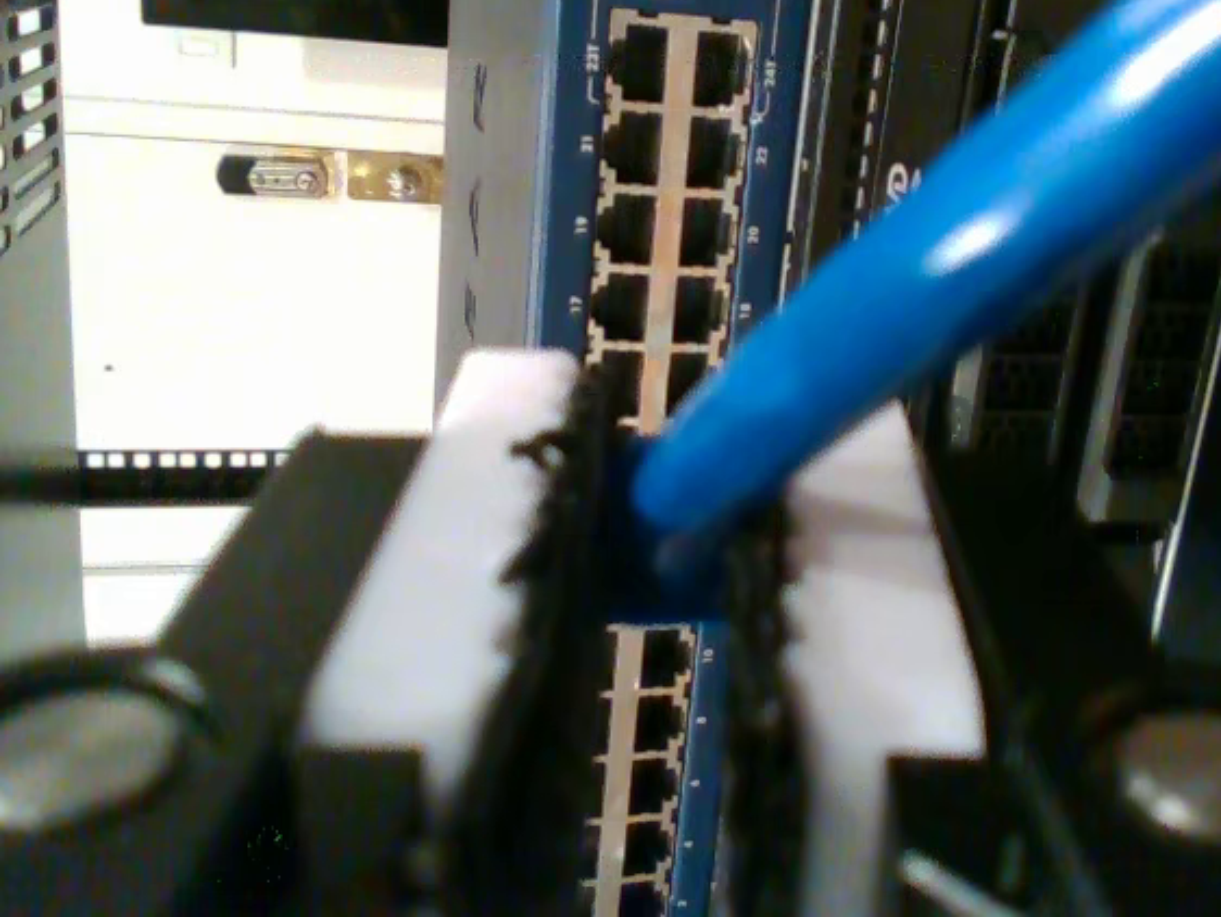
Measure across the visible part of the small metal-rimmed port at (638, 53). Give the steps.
Real size: about 1.3 cm
Opposite edges: (638, 24), (638, 101)
Apparent size = 101 - 24 = 77 px
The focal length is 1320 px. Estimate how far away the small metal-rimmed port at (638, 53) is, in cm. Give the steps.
Depth = focal length * real size / apparent size = 1320 * 1.3 / 77 = 22.3 cm
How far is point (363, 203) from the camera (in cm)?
232.9
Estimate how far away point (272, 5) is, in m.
2.149
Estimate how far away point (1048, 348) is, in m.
0.243
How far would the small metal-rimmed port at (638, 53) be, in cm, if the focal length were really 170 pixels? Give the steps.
Depth = focal length * real size / apparent size = 170 * 1.3 / 77 = 2.9 cm
